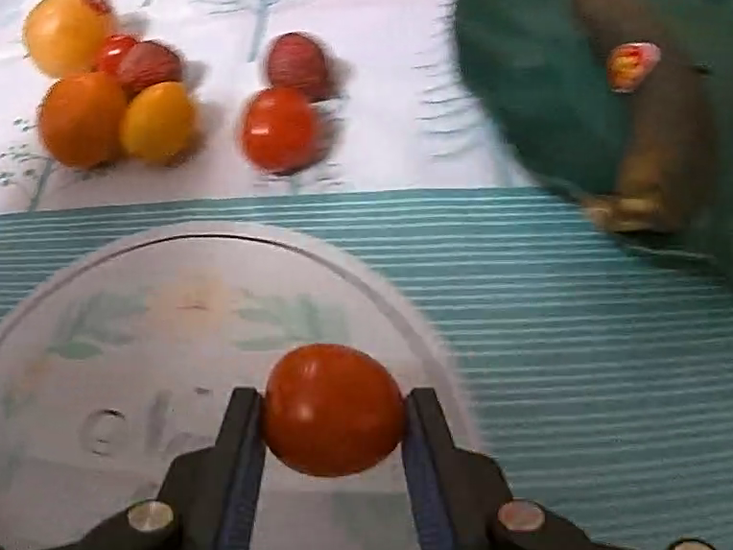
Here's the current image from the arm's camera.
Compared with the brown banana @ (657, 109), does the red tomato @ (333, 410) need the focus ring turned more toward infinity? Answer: No.
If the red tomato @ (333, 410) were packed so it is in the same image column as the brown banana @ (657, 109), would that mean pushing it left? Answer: No.
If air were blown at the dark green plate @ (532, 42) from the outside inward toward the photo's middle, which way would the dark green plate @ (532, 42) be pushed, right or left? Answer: Left.
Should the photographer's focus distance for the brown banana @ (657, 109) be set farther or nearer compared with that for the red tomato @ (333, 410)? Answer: Farther.
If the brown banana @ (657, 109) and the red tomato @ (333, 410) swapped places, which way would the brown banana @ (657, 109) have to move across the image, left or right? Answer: Left.
